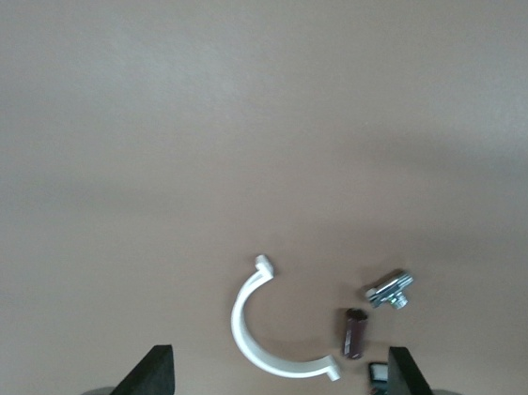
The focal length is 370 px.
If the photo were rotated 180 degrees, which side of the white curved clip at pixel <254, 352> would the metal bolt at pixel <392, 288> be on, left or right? left
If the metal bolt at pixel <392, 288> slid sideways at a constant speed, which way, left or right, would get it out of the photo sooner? right
